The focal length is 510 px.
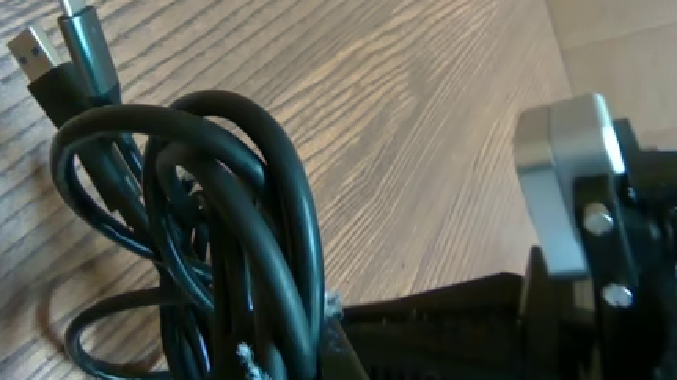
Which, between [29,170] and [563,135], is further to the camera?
[29,170]

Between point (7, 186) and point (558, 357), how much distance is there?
177 millimetres

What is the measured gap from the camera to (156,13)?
217mm

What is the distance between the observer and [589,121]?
129 millimetres

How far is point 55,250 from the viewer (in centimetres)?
17.2

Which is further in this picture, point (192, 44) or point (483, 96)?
point (483, 96)

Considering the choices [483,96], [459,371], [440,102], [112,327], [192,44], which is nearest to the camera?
[459,371]

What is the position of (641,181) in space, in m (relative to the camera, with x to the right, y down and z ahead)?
(0.067, -0.002, 0.119)

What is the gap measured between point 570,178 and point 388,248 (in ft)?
0.77

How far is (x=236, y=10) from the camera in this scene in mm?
258

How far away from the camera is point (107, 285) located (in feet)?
0.61

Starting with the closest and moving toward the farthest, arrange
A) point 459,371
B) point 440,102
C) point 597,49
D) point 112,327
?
point 459,371
point 112,327
point 440,102
point 597,49

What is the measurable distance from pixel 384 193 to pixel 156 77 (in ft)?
0.61

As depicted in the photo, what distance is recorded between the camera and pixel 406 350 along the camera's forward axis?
166mm

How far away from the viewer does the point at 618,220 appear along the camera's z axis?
0.396 ft

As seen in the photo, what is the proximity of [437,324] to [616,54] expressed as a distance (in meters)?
0.81

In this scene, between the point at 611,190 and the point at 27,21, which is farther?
the point at 27,21

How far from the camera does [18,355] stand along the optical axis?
0.16 metres

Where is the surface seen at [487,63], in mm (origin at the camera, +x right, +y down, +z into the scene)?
(161, -138, 561)

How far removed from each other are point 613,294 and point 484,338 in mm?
42

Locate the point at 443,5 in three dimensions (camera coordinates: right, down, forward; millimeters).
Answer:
(99, -176, 484)

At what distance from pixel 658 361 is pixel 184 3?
0.724 ft

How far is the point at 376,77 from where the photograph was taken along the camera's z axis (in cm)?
36.5
